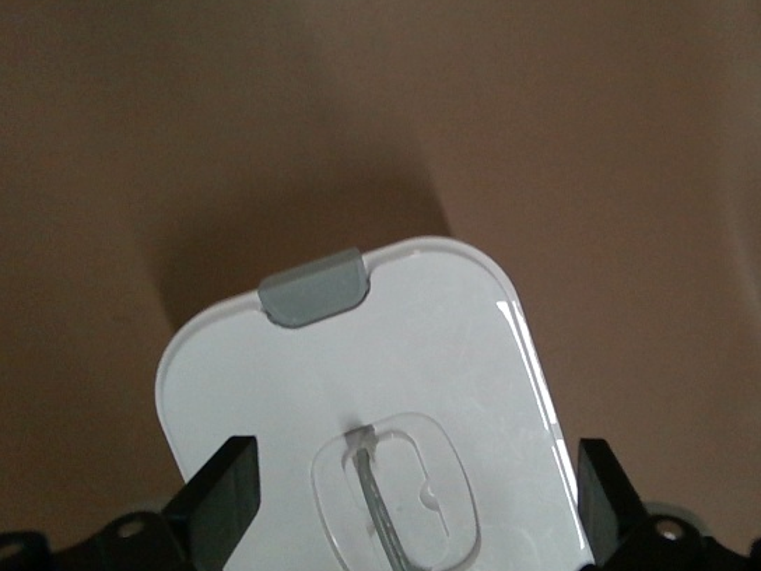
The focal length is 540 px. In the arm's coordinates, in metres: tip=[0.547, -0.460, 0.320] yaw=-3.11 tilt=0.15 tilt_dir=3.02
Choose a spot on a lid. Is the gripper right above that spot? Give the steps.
Lid: pixel (399, 413)
Going straight down, the gripper lands at: (393, 333)
Offset right in the image: about 0.002 m
Offset up in the image: about -0.053 m
Image right, in the arm's axes = (cos(yaw), sin(yaw)) = (cos(-3.11), sin(-3.11)) = (-1.000, -0.032)
Image up, in the arm's axes = (-sin(yaw), cos(yaw)) = (0.032, -1.000)
Move = offset right * image right + offset up * image up = 0.002 * (-1.000, -0.032) + (-0.053) * (0.032, -1.000) = (-0.004, 0.053) m
Target = tip + move = (0.547, -0.460) + (-0.004, 0.053) = (0.543, -0.407) m
Length of the move = sqrt((-0.004)^2 + 0.053^2) = 0.053 m
Lined up (within 0.02 m)? 0.053 >= 0.02, so no
